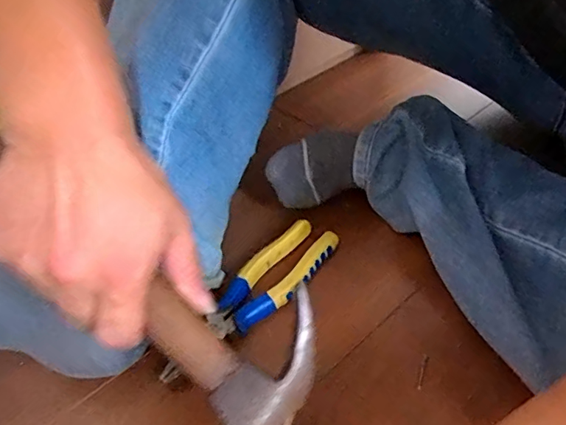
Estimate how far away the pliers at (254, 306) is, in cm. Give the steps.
Edges: (311, 226), (159, 379)
Actual size across the line of sight ≈ 19.2 cm
Size in pixels = √((311 - 159)² + (379 - 226)²) = 216 px
Focal length ≈ 480 px
Distance = focal length × actual size / size in pixels = 480 × 19.2 / 216 = 42.7 cm
